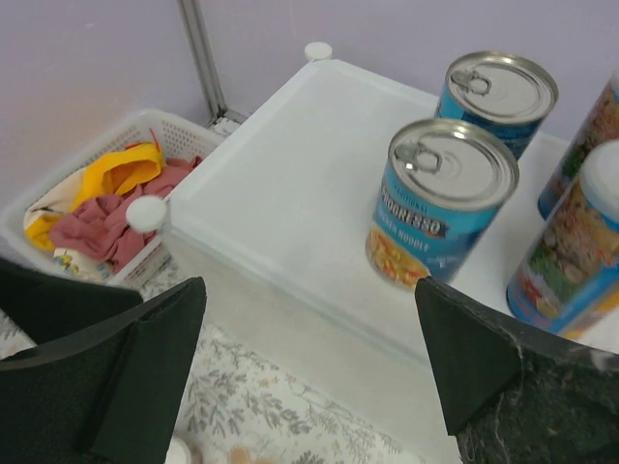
Would at least one of these be false in the camera view: 'the white lid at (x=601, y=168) is left of the gripper', 'the gripper is right of the white lid'?
yes
For 'the gripper does not have the white lid on its ___ side' to be accurate in the camera view, which word goes in the blank, right or left?
left
